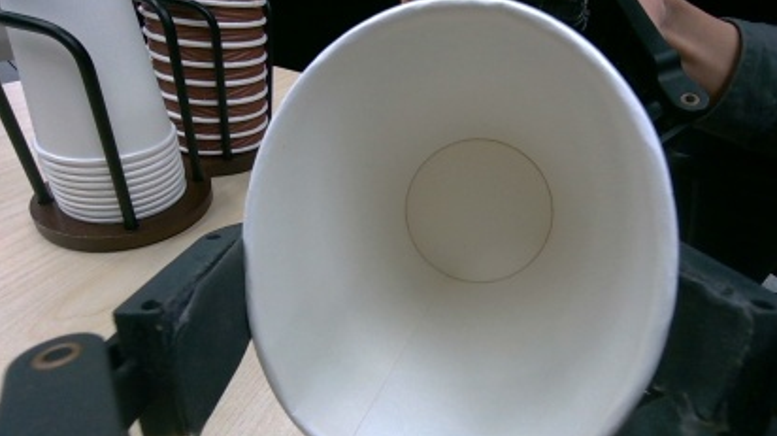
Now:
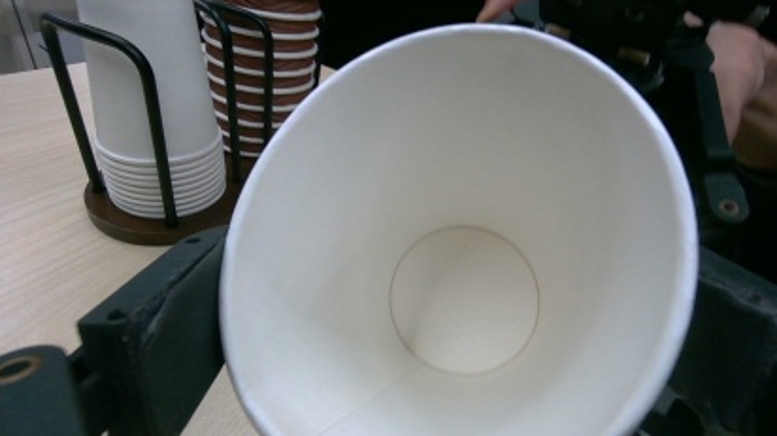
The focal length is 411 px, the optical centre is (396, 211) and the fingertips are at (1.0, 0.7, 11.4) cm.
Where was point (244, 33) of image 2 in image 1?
[188, 23]
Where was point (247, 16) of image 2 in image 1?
[190, 4]
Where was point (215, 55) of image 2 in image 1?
[160, 51]
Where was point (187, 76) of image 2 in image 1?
[131, 66]
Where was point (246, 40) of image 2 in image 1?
[191, 31]
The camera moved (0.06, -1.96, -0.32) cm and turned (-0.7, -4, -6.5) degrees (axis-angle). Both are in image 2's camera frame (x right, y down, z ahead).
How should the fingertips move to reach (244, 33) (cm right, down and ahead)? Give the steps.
Match in image 1: (188, 23)
Lens distortion: small
Without the rotation = (188, 23) rotated by (0.7, 4, 6.5) degrees = (244, 2)
Parallax in y = 2 − 33 = -31 px
Pixels from centre = 2 − 211 = -209 px
Depth = (focal length × move down − pixels from centre × move ahead) ÷ parallax = (411 × (-1.96) − (-209) × (-0.32)) ÷ (-31) = (-805.56 − 66.88) ÷ (-31) = -872.44 ÷ (-31) = 28.1 cm
Right of the camera ≈ -10.5 cm
Down from the camera ≈ -12.4 cm
From the fingertips = (right, down, depth) − fingertips = (-10.5, -12.4, 28.1) − (1.0, 0.7, 11.4) = (-11.5, -13.1, 16.7) cm
Between the fingers? no
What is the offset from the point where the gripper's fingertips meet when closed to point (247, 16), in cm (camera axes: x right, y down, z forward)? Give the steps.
Match in image 1: (190, 4)
Lens distortion: small
Without the rotation = (190, 4) rotated by (0.7, 4, 6.5) degrees = (248, -16)
Parallax in y = -16 − 16 = -32 px
Pixels from centre = -16 − 211 = -227 px
Depth = (focal length × move down − pixels from centre × move ahead) ÷ parallax = (411 × (-1.96) − (-227) × (-0.32)) ÷ (-32) = (-805.56 − 72.64) ÷ (-32) = -878.2 ÷ (-32) = 27.4 cm
Right of the camera ≈ -10.0 cm
Down from the camera ≈ -13.2 cm
From the fingertips = (right, down, depth) − fingertips = (-10.0, -13.2, 27.4) − (1.0, 0.7, 11.4) = (-11.0, -13.9, 16.0) cm
Between the fingers? no
